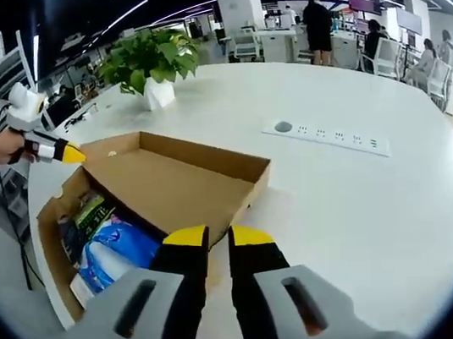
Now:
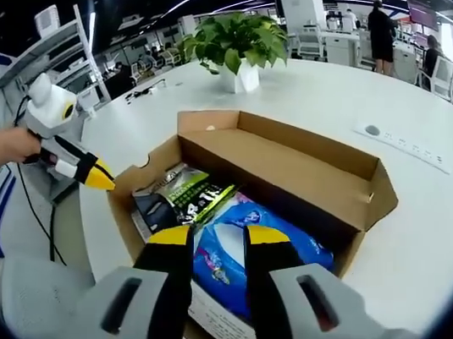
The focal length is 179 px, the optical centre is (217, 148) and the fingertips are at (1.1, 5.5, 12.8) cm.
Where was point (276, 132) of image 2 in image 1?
[168, 148]
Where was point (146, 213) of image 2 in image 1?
[64, 237]
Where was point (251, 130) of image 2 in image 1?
[151, 149]
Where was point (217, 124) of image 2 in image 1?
[118, 149]
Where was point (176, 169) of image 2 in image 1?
[86, 196]
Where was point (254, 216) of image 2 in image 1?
[115, 235]
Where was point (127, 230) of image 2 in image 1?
[51, 252]
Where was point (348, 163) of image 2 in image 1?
[237, 170]
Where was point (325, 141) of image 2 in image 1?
[211, 151]
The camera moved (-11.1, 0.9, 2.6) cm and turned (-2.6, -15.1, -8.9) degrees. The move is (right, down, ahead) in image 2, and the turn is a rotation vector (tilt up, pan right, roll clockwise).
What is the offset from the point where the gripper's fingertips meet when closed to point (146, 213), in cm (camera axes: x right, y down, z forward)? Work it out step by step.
In image 1: (64, 237)
Lens distortion: too large to triangulate
Estimated depth ≈ 22.2 cm
Right of the camera ≈ -9.8 cm
Down from the camera ≈ 9.1 cm
From the fingertips = (right, down, depth) − fingertips = (-9.8, 9.1, 22.2) − (1.1, 5.5, 12.8) = (-10.9, 3.6, 9.4) cm
Is that point where the fingertips would close? no
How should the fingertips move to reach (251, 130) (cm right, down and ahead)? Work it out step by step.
In image 1: (151, 149)
Lens distortion: too large to triangulate
Estimated depth ≈ 36.7 cm
Right of the camera ≈ 7.3 cm
Down from the camera ≈ -3.7 cm
From the fingertips = (right, down, depth) − fingertips = (7.3, -3.7, 36.7) − (1.1, 5.5, 12.8) = (6.2, -9.2, 23.9) cm
Is that point where the fingertips would close? no
